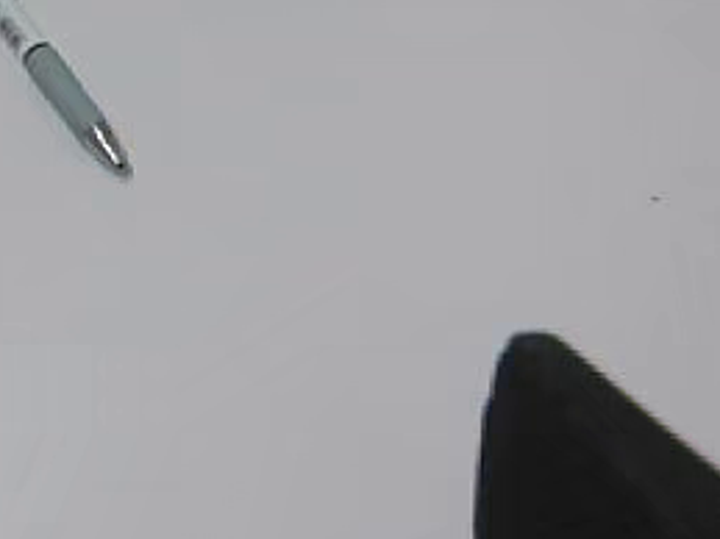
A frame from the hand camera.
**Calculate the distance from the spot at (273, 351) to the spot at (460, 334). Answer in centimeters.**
5.3 centimeters

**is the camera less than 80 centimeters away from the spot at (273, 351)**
Yes

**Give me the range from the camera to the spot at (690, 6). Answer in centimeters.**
46.7 centimeters

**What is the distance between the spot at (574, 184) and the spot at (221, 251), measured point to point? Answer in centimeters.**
10.9 centimeters

